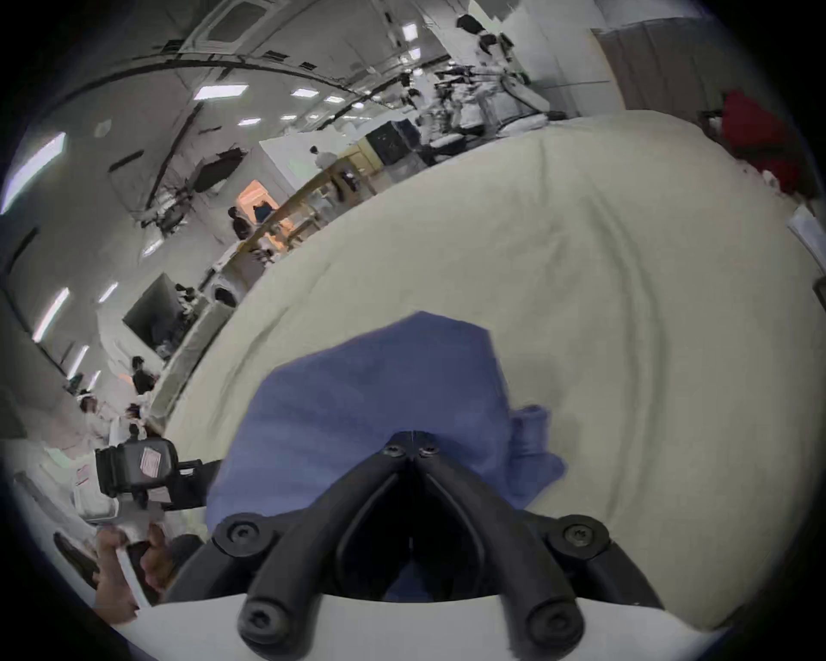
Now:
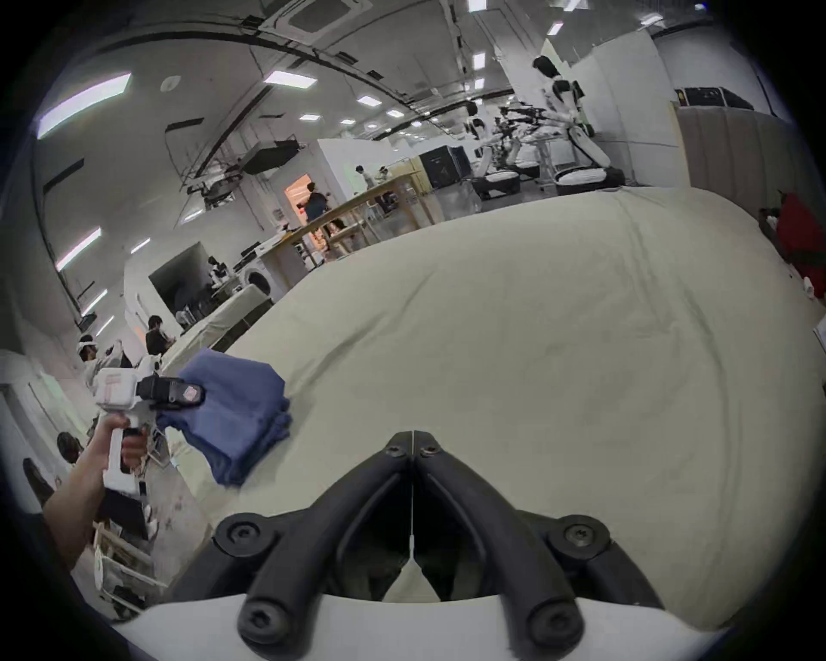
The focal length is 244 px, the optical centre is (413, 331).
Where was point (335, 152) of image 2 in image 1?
[279, 151]
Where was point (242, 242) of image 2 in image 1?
[204, 261]
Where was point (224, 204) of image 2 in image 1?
[179, 228]
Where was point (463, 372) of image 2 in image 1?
[333, 333]
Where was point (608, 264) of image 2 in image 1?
[499, 193]
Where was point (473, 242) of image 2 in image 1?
[384, 209]
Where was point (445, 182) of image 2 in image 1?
[395, 157]
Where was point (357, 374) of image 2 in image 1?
[269, 356]
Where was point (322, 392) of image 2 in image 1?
[247, 378]
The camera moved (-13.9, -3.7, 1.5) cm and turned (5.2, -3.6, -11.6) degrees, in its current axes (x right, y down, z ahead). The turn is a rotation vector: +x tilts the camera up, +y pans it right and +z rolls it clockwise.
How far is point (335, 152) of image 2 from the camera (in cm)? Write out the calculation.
Same point in image 1: (279, 151)
Lens distortion: too large to triangulate
Depth ≈ 569.7 cm
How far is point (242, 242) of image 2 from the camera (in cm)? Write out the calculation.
Same point in image 1: (204, 261)
Lens distortion: too large to triangulate
Depth ≈ 598.1 cm
